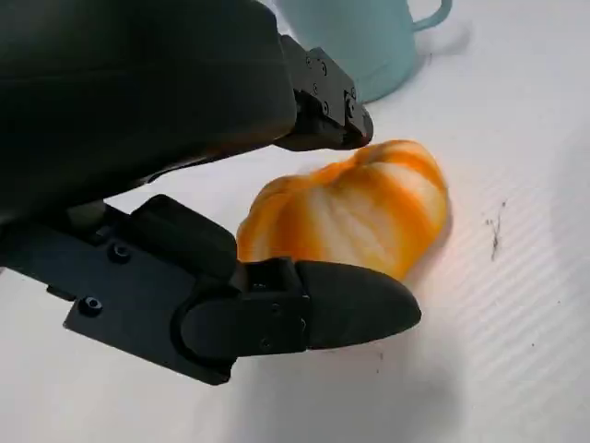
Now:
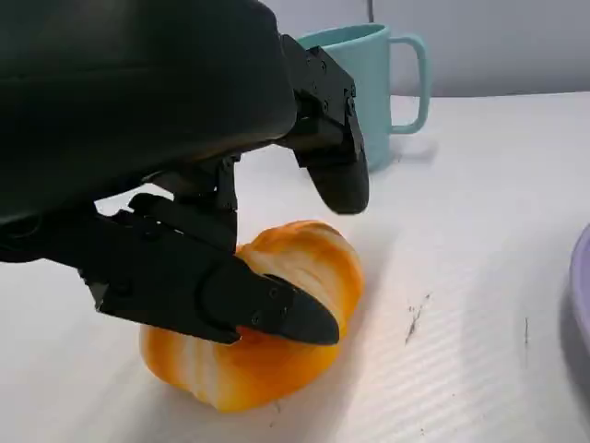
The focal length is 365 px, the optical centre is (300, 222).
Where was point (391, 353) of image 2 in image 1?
[479, 274]
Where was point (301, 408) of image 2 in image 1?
[402, 348]
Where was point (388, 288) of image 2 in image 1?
[457, 206]
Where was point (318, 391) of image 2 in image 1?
[413, 328]
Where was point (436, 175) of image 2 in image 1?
[478, 64]
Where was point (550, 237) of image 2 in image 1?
out of view
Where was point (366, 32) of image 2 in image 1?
out of view
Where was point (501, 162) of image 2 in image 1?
[554, 24]
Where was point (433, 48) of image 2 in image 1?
out of view
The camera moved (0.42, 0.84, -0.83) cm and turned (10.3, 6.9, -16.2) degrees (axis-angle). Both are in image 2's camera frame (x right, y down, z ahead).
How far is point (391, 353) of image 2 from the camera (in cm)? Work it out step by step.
Same point in image 1: (479, 274)
Lens distortion: small
Without the rotation = (479, 274) rotated by (-10.3, -6.9, 16.2) degrees = (405, 381)
Shift in y = 381 - 353 = 28 px
Pixels from centre = 381 - 222 = 159 px
Depth = (focal length * move down - pixels from centre * move ahead) / shift = (365 * 0.84 - 159 * (-0.83)) / 28 = (306.6 - (-131.97)) / 28 = 438.57 / 28 = 15.7 cm
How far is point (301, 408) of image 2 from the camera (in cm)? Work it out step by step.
Same point in image 1: (402, 348)
Lens distortion: small
Without the rotation = (402, 348) rotated by (-10.3, -6.9, 16.2) degrees = (312, 442)
Shift in y = 442 - 408 = 34 px
Pixels from centre = 442 - 222 = 220 px
Depth = (focal length * move down - pixels from centre * move ahead) / shift = (365 * 0.84 - 220 * (-0.83)) / 34 = (306.6 - (-182.6)) / 34 = 489.2 / 34 = 14.4 cm
